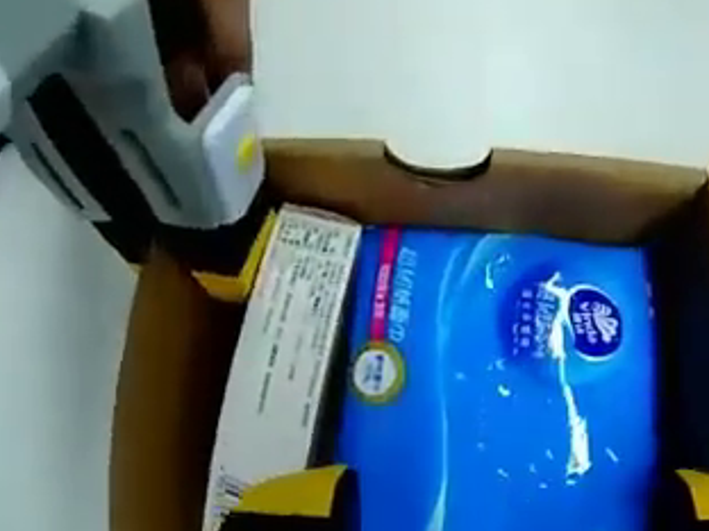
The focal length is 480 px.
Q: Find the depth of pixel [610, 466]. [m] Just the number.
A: 0.114
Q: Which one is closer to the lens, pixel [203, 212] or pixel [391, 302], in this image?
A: pixel [203, 212]
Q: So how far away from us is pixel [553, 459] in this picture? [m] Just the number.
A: 0.118
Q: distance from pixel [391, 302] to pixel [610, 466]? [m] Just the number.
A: 0.081
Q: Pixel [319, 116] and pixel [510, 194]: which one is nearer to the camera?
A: pixel [510, 194]
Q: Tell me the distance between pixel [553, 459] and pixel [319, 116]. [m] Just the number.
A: 0.201
